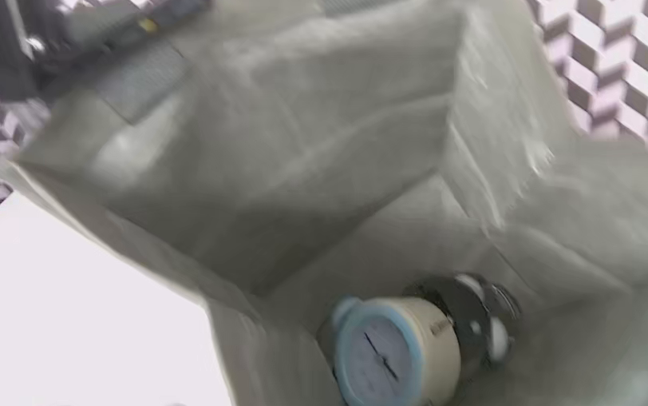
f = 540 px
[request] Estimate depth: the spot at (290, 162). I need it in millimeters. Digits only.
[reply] 376
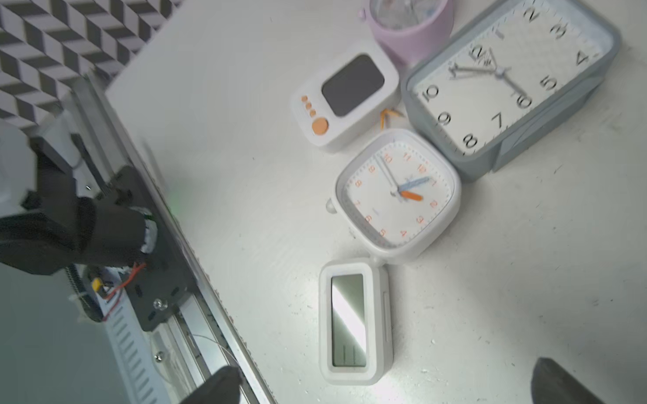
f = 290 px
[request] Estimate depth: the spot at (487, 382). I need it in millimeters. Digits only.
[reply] 202
